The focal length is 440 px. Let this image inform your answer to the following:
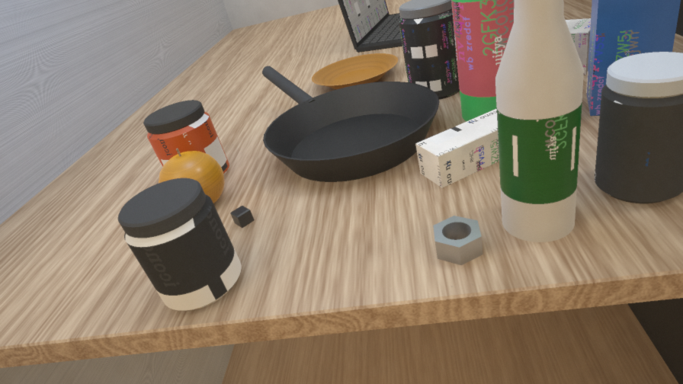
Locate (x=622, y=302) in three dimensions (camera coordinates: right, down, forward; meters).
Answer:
(0.216, 0.085, 0.337)

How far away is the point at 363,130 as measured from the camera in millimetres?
640

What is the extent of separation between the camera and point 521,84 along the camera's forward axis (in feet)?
1.016

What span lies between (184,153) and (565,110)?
418mm

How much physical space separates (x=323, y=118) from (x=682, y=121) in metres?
0.459

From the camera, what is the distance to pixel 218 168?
54.4 centimetres

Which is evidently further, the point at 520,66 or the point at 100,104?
the point at 100,104

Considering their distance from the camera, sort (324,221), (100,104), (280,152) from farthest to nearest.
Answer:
(100,104) → (280,152) → (324,221)

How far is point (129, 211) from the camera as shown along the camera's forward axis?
1.222ft

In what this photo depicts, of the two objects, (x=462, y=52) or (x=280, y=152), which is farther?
(x=280, y=152)

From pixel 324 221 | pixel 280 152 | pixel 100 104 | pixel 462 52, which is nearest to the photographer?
pixel 324 221

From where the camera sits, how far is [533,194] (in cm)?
35.1

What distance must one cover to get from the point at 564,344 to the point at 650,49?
85.1cm

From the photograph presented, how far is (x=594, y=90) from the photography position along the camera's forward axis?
1.690ft

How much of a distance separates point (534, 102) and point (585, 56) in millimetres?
397

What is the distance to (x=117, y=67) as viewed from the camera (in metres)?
1.001

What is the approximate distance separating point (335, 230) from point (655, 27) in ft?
1.303

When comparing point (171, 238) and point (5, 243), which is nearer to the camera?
point (171, 238)

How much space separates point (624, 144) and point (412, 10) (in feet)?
1.192

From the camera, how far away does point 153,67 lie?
1.146 m

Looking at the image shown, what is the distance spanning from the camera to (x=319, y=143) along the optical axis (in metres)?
0.638

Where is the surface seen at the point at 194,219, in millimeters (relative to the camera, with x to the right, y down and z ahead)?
(-123, 23, 369)

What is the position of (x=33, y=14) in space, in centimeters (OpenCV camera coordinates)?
(-55.4, -31.9, 79.0)
